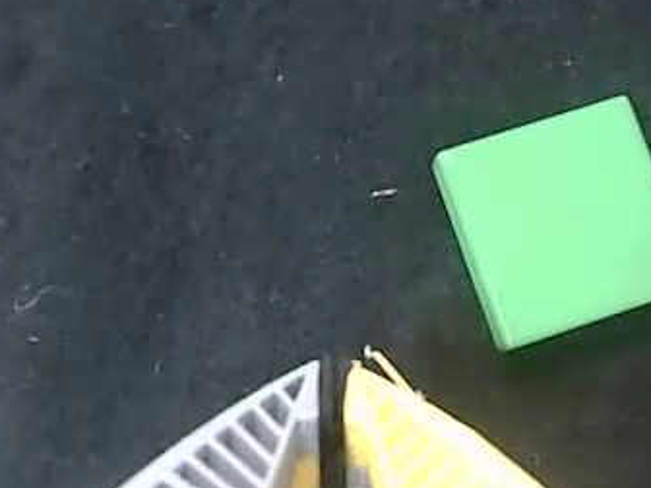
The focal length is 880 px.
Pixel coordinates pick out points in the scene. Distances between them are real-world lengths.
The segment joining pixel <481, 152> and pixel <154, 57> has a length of 6.0 centimetres.
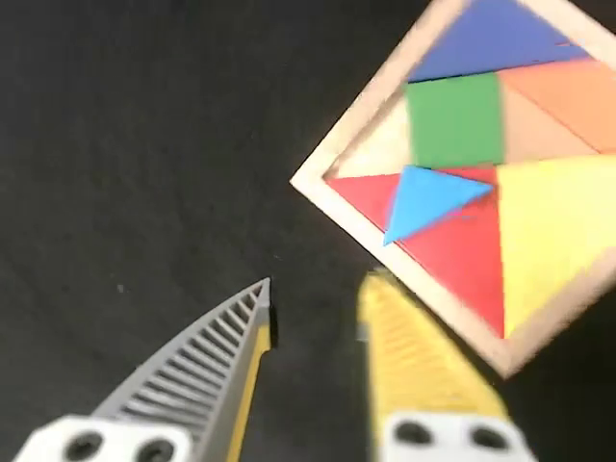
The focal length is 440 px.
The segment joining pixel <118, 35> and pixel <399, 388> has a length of 20.8 centimetres.
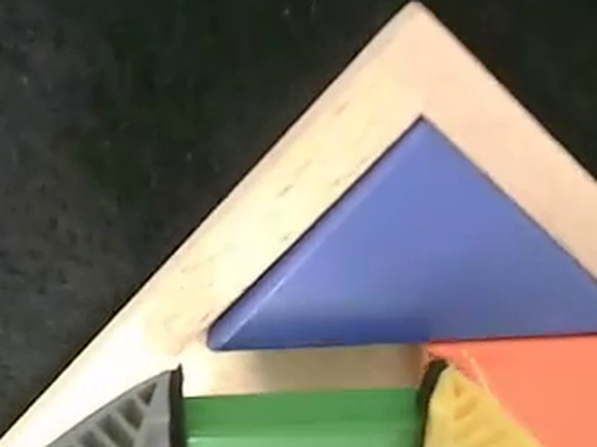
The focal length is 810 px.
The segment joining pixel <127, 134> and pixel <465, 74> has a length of 4.8 centimetres.
